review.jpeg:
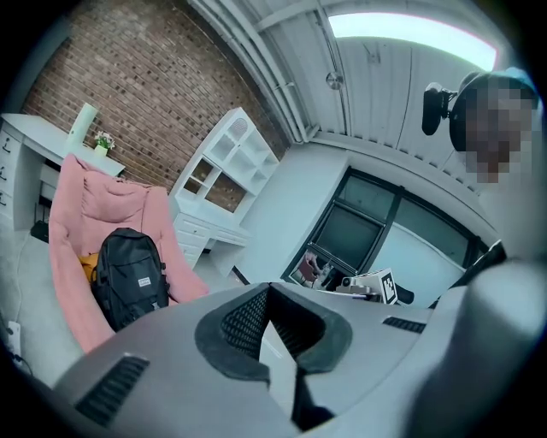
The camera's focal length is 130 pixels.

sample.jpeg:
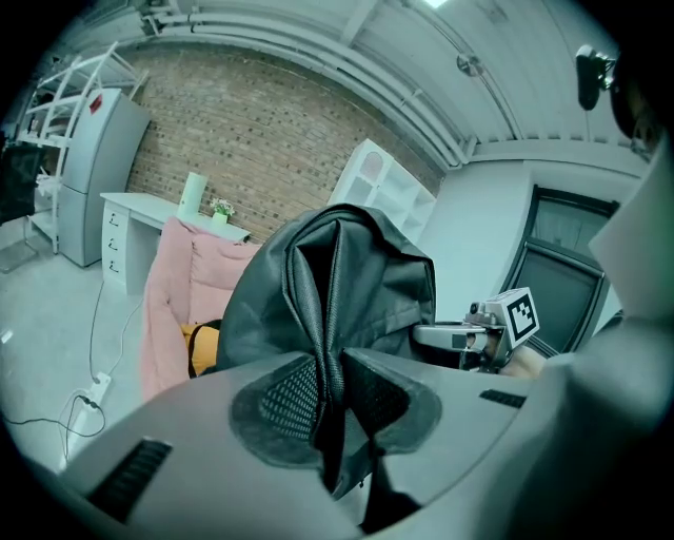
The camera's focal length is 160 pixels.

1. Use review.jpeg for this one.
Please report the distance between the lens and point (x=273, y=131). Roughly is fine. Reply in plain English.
Somewhere near 6 feet.
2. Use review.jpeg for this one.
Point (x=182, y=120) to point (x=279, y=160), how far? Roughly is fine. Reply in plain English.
About 6 feet, straight-line.
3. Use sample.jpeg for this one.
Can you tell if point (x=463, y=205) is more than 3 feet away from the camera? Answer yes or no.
Yes
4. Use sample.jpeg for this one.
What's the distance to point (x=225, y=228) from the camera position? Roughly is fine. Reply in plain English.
Approximately 4 feet.
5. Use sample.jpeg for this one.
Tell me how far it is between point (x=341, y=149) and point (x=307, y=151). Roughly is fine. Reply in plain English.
I get 1 foot.
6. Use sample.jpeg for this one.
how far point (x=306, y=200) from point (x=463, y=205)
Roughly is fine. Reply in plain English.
Around 6 feet, point to point.
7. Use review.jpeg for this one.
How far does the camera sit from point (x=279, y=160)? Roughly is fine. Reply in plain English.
It's roughly 8 feet from the lens.
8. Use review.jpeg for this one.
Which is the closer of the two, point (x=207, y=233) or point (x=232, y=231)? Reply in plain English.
Point (x=207, y=233).
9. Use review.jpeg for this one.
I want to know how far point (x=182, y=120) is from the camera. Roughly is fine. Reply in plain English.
It's roughly 3 feet from the lens.
